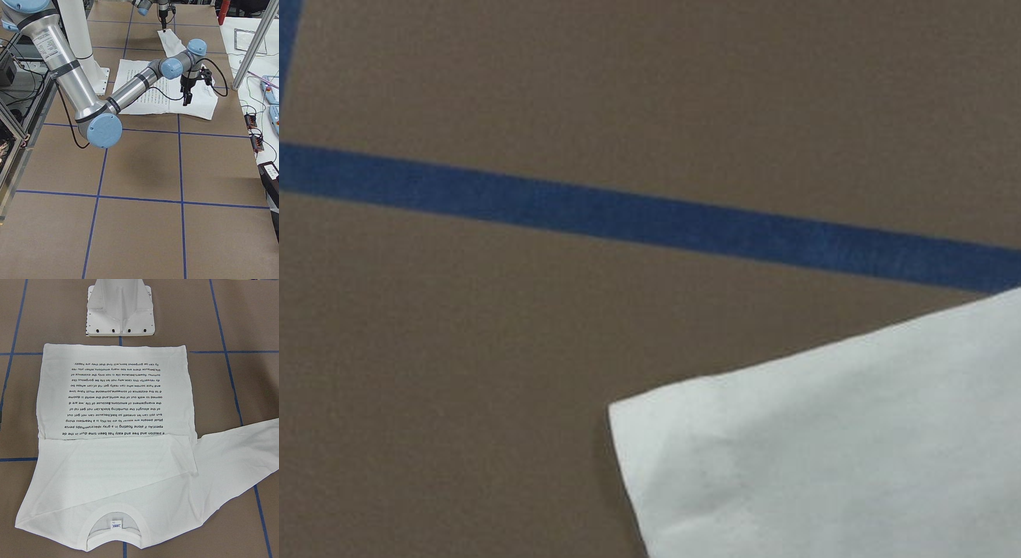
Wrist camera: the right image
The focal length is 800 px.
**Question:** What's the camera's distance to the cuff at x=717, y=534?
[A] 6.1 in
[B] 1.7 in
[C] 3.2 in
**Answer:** A

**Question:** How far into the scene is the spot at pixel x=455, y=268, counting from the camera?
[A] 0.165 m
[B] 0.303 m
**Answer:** A

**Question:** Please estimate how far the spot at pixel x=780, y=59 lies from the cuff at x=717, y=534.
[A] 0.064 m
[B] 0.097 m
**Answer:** B

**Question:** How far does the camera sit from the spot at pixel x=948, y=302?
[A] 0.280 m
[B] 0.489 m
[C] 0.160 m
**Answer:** C

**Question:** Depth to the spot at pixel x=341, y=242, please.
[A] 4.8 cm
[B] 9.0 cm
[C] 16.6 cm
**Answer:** C

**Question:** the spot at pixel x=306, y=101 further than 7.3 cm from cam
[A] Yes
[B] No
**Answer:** A

